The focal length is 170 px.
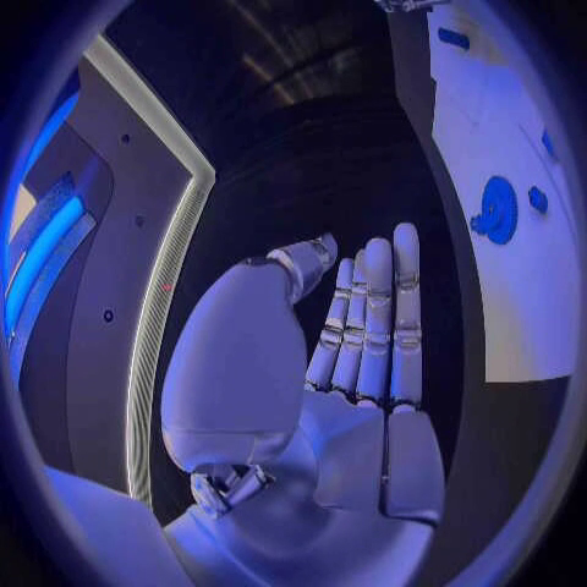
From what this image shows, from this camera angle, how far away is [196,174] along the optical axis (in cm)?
164.4
